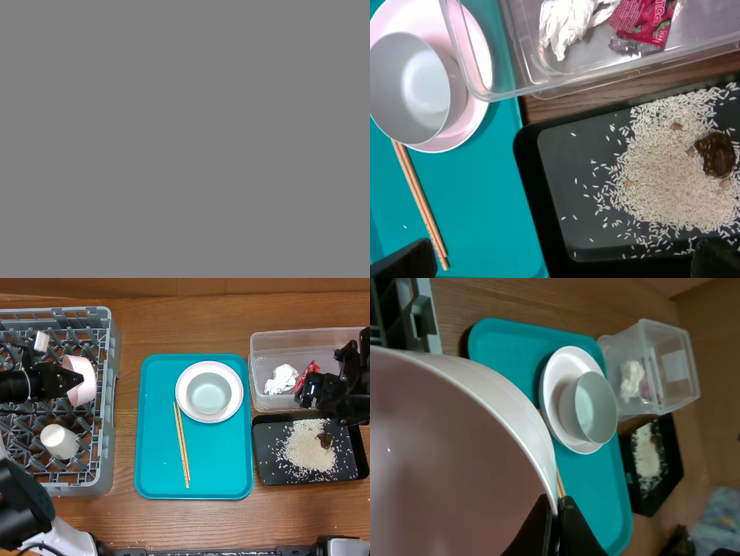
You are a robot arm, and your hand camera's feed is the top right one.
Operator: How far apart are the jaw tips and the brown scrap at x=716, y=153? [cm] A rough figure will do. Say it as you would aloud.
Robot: Twenty-one centimetres
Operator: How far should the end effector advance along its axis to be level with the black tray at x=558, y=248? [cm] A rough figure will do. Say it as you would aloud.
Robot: Eighteen centimetres
